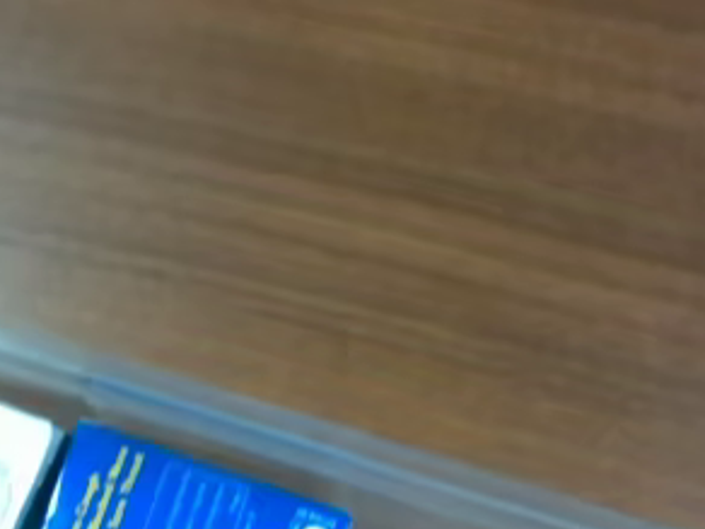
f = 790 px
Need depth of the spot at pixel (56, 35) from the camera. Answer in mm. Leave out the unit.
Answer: 296
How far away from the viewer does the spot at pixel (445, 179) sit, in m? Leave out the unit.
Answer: 0.292
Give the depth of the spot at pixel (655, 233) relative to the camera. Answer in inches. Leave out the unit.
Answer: 11.6
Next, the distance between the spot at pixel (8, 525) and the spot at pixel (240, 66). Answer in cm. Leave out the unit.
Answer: 18.7
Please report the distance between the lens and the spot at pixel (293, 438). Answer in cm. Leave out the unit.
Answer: 25.3
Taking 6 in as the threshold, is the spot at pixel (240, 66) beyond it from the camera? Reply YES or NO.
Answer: YES.
